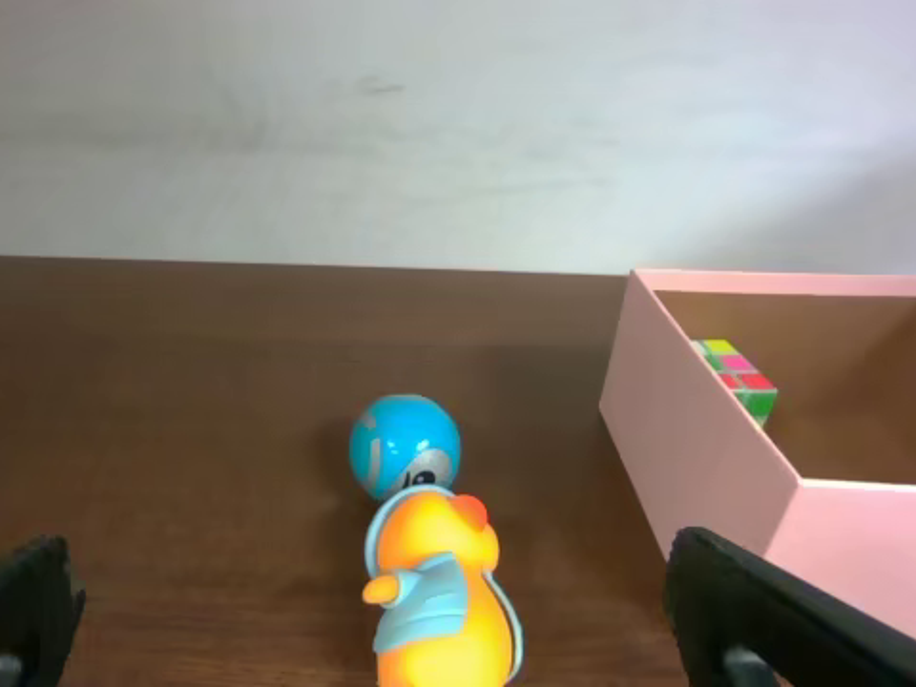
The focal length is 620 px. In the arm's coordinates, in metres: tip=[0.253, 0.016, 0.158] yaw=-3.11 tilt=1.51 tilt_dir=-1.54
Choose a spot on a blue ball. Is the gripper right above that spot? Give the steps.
Blue ball: pixel (403, 436)
Where the gripper would land: below the image
Offset right in the image ≈ 0.016 m
Offset up in the image ≈ 0.184 m
Image right, in the arm's axes = (cos(yaw), sin(yaw)) = (cos(-3.11), sin(-3.11)) = (-1.000, -0.032)
Image up, in the arm's axes = (-sin(yaw), cos(yaw)) = (0.032, -1.000)
Move = offset right × image right + offset up × image up = 0.016 × (-1.000, -0.032) + 0.184 × (0.032, -1.000) = (-0.010, -0.185) m
New position = tip + move = (0.253, 0.016) + (-0.010, -0.185) = (0.243, -0.169) m
Length of the move = √((-0.010)² + (-0.185)²) = 0.185 m
Lined up (within 0.02 m)? 0.185 ≥ 0.02, so no
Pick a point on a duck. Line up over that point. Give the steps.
Duck: pixel (449, 636)
Where the gripper would land: below the image
Offset right in the image ≈ 0.029 m
Offset up in the image ≈ 0.074 m
Image right, in the arm's axes = (cos(yaw), sin(yaw)) = (cos(-3.11), sin(-3.11)) = (-1.000, -0.032)
Image up, in the arm's axes = (-sin(yaw), cos(yaw)) = (0.032, -1.000)
Move = offset right × image right + offset up × image up = 0.029 × (-1.000, -0.032) + 0.074 × (0.032, -1.000) = (-0.027, -0.075) m
New position = tip + move = (0.253, 0.016) + (-0.027, -0.075) = (0.226, -0.059) m
Length of the move = √((-0.027)² + (-0.075)²) = 0.080 m
Already lined up (within 0.02 m)? 0.080 ≥ 0.02, so no
